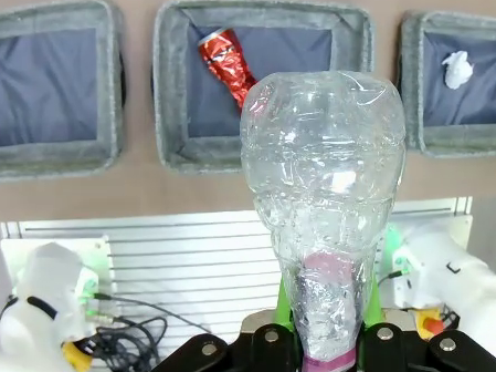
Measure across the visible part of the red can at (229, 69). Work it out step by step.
True size ≈ 4.4 cm
Edge pixels: (216, 77), (245, 60)
Apparent size = √((245 − 216)² + (77 − 60)²) = 34 px
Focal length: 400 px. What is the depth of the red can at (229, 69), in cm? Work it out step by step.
Depth = focal length × true size / apparent size = 400 × 4.4 / 34 = 51.8 cm
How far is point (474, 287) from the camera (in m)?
0.68
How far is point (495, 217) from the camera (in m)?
1.94
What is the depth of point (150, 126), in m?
0.54
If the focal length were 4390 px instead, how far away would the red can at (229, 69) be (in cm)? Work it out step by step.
Depth = focal length × true size / apparent size = 4390 × 4.4 / 34 = 568.1 cm
